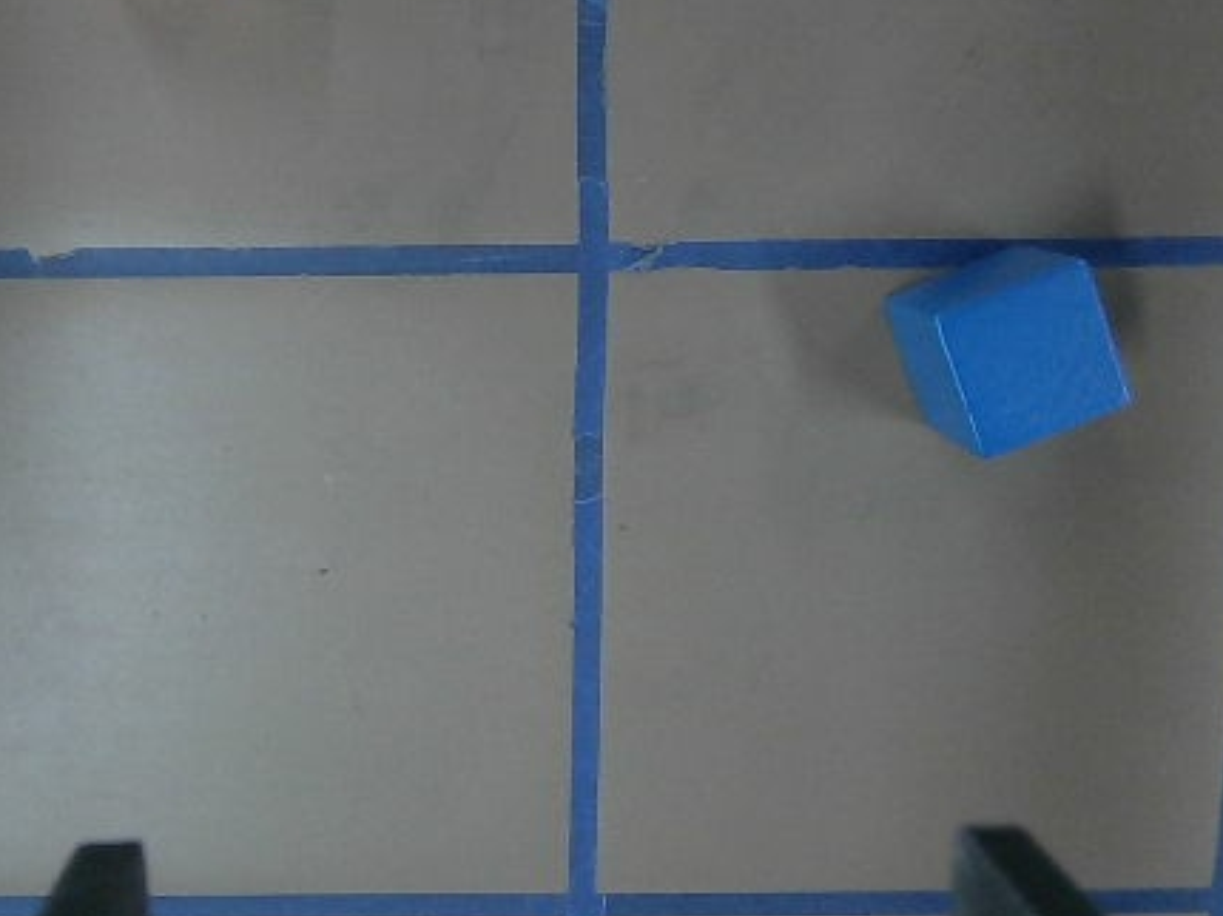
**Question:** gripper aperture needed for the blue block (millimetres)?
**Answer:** 63 mm.

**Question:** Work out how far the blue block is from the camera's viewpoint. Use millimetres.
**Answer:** 398 mm.

